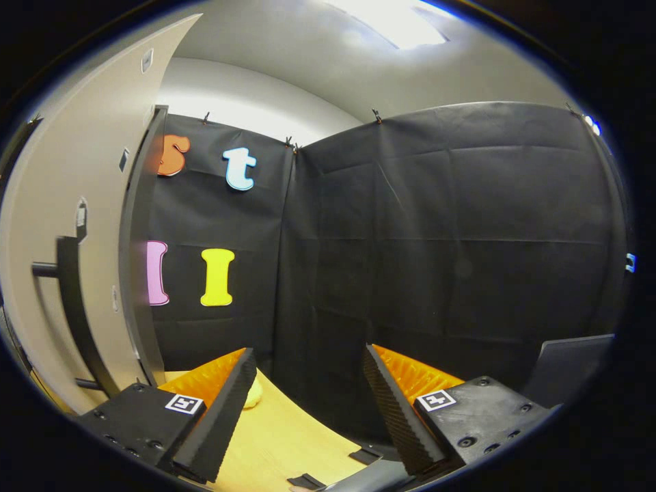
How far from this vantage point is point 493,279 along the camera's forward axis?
548 millimetres

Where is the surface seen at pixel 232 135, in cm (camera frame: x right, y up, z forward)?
(-50.8, 69.8, 98.1)

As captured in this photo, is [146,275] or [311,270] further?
[311,270]

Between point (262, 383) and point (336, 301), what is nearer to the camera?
point (262, 383)

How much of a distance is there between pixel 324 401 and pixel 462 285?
93.6 cm

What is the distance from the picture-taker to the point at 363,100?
1.891 metres

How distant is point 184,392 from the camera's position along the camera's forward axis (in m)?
0.067

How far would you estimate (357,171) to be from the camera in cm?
93.7

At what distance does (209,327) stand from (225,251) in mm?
440

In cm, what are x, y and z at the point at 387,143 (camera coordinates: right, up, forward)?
(27.2, 51.2, 84.4)

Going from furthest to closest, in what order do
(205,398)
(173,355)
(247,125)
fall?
(247,125)
(173,355)
(205,398)

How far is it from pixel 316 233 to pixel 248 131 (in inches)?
31.38

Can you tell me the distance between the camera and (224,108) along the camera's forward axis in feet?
3.213

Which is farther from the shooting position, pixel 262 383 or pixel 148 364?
pixel 262 383

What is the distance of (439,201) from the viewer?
0.694 meters

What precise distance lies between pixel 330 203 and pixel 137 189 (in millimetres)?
828

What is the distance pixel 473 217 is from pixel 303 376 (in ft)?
3.832

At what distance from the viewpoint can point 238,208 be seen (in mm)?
1020

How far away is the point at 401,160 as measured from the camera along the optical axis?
2.625 ft

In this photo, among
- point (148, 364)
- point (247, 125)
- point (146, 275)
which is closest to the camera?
point (148, 364)

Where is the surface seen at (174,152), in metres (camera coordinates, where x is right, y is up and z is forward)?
(-0.694, 0.501, 0.740)

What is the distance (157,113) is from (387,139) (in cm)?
87.3

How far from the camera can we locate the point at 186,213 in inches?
32.38
